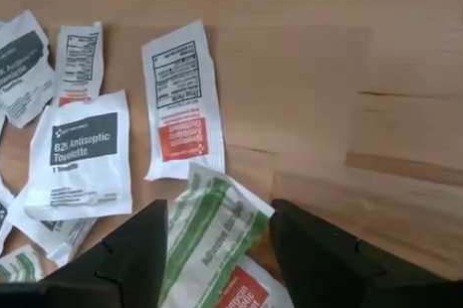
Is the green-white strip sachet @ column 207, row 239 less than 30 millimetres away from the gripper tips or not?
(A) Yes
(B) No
(A) Yes
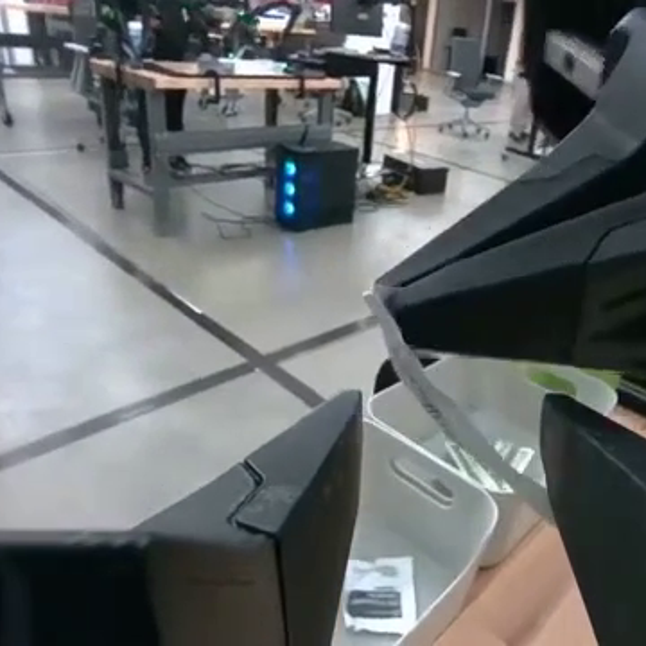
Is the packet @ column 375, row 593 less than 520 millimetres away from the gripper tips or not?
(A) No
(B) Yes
(B) Yes
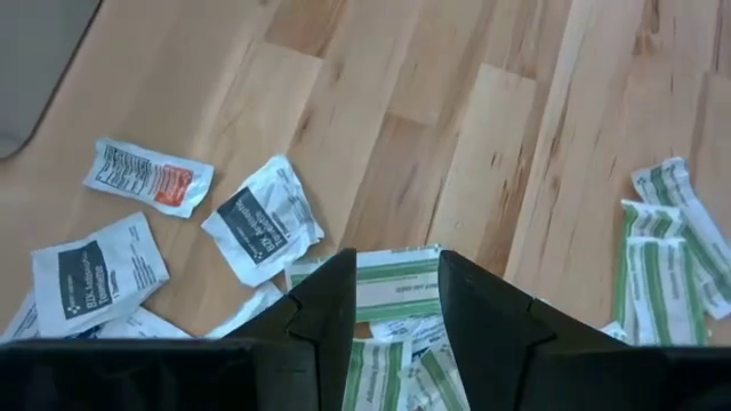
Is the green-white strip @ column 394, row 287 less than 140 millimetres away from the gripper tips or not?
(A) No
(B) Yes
(B) Yes
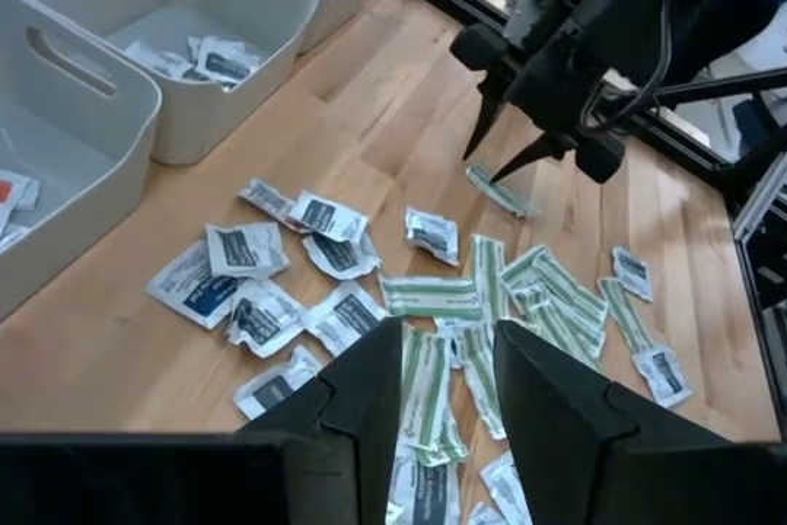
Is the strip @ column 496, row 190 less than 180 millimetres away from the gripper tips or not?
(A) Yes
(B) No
(B) No
